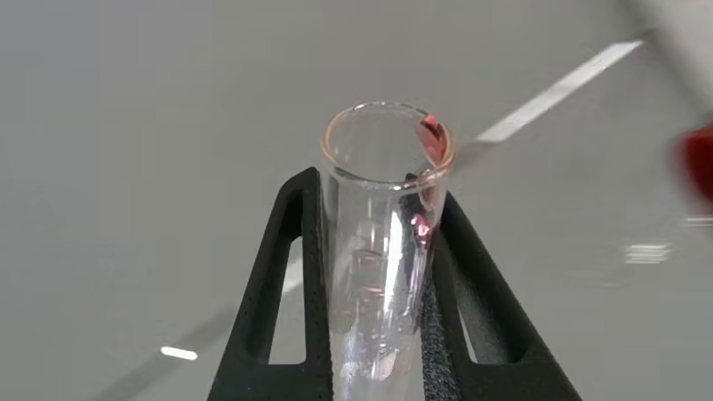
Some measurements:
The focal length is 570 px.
distance from camera to the spot at pixel [58, 292]? Roughly is fine.
0.42 metres.

Measure the straight-line distance from the spot at pixel [697, 33] to the spot at pixel [580, 99]. Roughly is fine.
0.08 metres.

Please report the distance between the lens and the spot at pixel [579, 52]. Roughly is fine.
0.42 metres.

Where along the depth axis is the spot at pixel [290, 53], counting from the camera? Roughly is fine.
0.41 metres.

How far is the spot at pixel [464, 47] from the spot at pixel [290, 53]? Roughly is fine.
0.13 metres.

Checking: how far is the spot at pixel [580, 99] from my camera right now? Roughly is fine.
0.42 metres.

